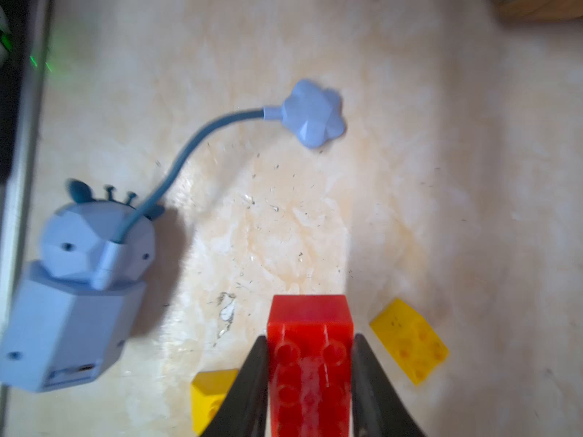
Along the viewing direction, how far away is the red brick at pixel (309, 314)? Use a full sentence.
The distance from the camera to the red brick at pixel (309, 314) is 9.4 cm.
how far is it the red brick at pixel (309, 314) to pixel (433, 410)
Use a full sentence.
The 3D distance between the red brick at pixel (309, 314) and pixel (433, 410) comes to 18.7 cm.
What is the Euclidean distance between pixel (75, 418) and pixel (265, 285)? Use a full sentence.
The straight-line distance between pixel (75, 418) and pixel (265, 285) is 17.0 cm.
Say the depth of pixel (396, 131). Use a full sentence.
The range from the camera to pixel (396, 131) is 19.8 cm.
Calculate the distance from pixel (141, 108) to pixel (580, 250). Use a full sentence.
The estimated distance from pixel (580, 250) to pixel (141, 108) is 38.1 cm.
